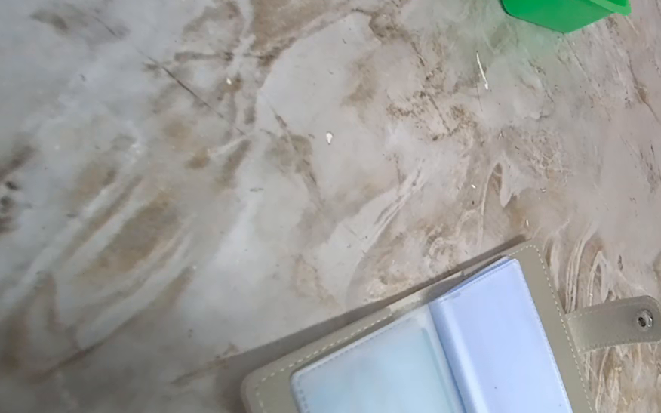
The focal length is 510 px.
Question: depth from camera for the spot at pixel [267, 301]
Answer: Around 163 millimetres.

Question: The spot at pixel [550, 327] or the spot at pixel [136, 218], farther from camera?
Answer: I think the spot at pixel [550, 327].

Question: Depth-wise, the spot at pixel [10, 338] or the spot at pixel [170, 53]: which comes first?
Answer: The spot at pixel [10, 338], it seems.

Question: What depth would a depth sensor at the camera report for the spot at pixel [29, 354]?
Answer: That's 131 millimetres.

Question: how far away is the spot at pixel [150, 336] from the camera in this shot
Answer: About 145 millimetres.

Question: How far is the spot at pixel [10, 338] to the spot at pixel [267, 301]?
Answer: Looks like 59 millimetres.

